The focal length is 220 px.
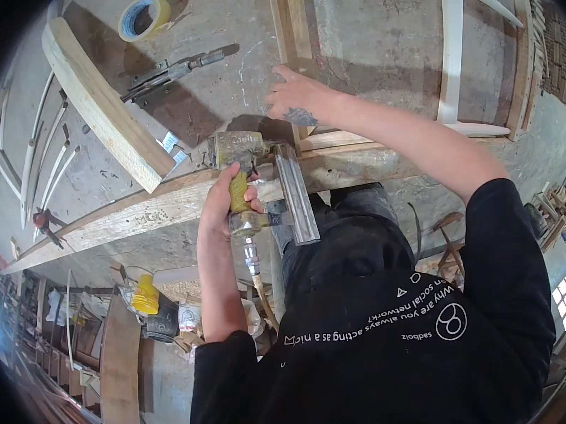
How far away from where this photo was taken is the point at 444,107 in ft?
1.195

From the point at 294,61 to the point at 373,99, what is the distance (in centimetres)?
19.2

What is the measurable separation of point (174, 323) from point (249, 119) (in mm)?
2721

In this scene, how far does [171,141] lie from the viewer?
408mm

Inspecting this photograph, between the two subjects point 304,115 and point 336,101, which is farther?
point 304,115

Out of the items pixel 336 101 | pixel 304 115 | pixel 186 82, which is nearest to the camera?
pixel 336 101

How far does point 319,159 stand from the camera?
16.83 inches

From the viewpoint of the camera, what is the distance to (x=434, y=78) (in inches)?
13.22

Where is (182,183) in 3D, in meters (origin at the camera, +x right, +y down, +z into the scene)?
(-0.225, -0.065, 0.447)

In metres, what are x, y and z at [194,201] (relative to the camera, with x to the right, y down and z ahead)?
(-0.203, -0.026, 0.466)

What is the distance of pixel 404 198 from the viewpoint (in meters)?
1.614

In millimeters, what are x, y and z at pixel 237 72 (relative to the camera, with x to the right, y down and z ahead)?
(-89, -259, 335)

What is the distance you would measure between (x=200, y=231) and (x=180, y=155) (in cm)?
21.6

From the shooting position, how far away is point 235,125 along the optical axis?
41.2 cm

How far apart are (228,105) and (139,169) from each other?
0.205 m

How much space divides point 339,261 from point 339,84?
0.340m

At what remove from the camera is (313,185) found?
468 millimetres

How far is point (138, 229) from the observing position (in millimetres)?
504

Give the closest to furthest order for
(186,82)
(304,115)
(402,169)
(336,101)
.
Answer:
(336,101), (304,115), (186,82), (402,169)

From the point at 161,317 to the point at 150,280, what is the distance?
1.745 feet

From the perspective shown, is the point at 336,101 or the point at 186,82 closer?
the point at 336,101

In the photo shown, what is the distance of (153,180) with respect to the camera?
33.2 centimetres
